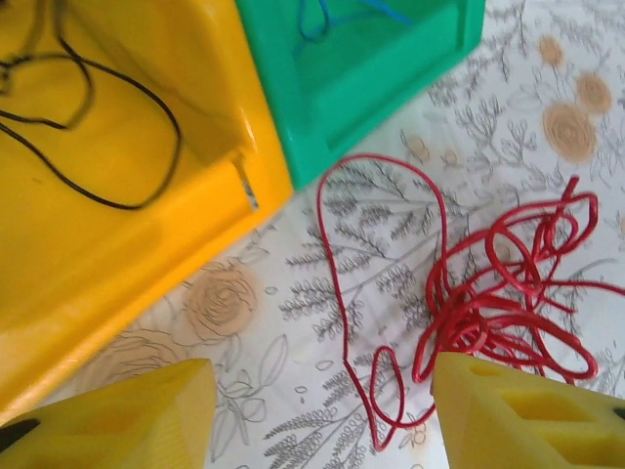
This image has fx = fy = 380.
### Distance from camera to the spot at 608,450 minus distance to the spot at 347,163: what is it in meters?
-0.119 m

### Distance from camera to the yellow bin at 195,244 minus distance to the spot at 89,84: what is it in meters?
-0.034 m

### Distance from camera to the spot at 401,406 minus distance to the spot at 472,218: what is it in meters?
-0.033 m

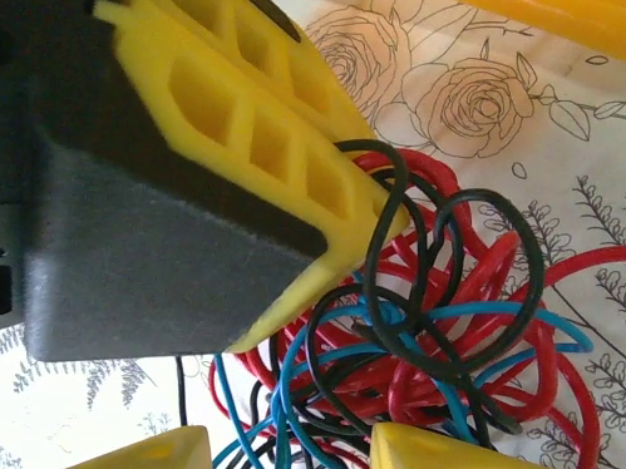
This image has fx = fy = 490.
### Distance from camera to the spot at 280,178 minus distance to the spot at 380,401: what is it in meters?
-0.034 m

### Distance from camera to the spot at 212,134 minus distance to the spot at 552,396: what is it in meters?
-0.021 m

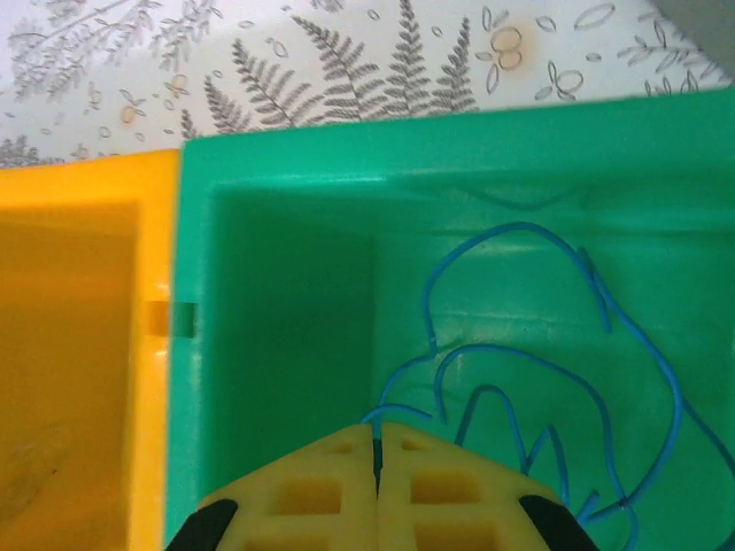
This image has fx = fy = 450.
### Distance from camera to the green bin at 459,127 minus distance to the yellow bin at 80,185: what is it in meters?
-0.037 m

